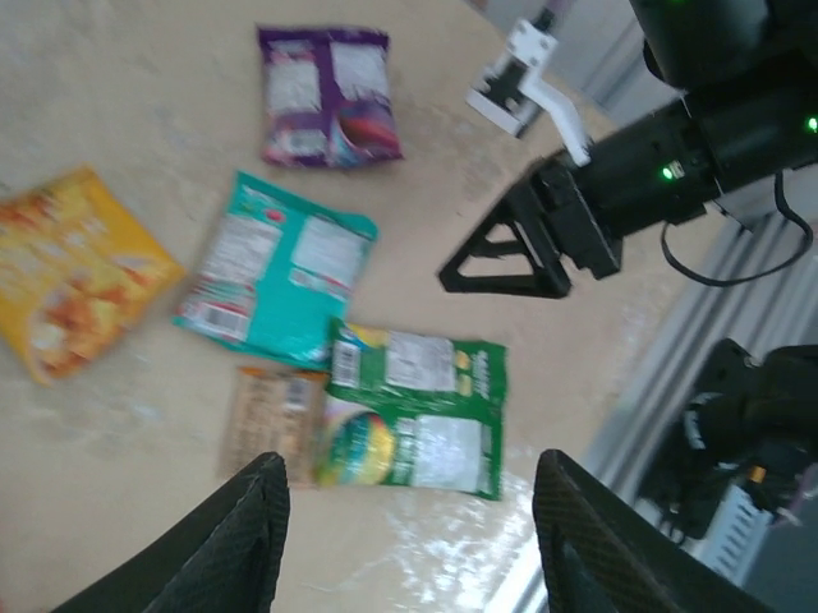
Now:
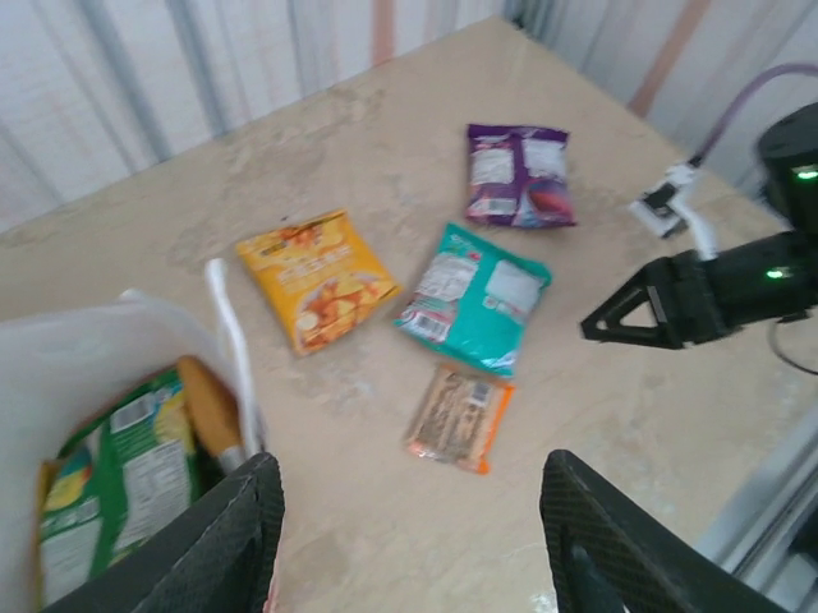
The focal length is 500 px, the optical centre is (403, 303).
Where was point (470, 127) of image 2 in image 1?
[262, 32]
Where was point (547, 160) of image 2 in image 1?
[364, 72]
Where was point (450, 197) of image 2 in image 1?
[242, 131]
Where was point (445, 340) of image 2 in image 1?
[245, 336]
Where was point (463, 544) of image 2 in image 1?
[293, 583]
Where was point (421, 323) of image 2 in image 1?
[210, 318]
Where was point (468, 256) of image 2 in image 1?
[267, 216]
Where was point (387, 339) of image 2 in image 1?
[172, 342]
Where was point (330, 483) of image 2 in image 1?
[111, 550]
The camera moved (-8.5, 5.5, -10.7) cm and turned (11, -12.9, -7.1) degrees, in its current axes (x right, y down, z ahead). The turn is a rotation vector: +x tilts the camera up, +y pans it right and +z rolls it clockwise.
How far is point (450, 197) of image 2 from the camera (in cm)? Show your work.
Same point in image 1: (242, 131)
Lens distortion: small
Without the rotation = (242, 131) rotated by (-11, 12.9, 7.1) degrees = (379, 227)
Parallax in x = 379 - 450 = -71 px
Pixels from centre = 379 - 403 = -24 px
Depth = (focal length × move right - pixels from centre × move ahead) / parallax = (500 × (-8.5) - (-24) × (-10.7)) / (-71) = (-4250 - 256.8) / (-71) = -4506.8 / (-71) = 63.5 cm
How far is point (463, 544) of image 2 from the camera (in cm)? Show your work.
Same point in image 1: (293, 583)
Lens distortion: small
Without the rotation = (293, 583) rotated by (-11, 12.9, 7.1) degrees = (357, 702)
Parallax in y = 702 - 544 = 158 px
Pixels from centre = 702 - 303 = 399 px
Depth = (focal length × move down - pixels from centre × move ahead) / parallax = (500 × 5.5 - 399 × (-10.7)) / 158 = (2750 - (-4269.3)) / 158 = 7019.3 / 158 = 44.4 cm
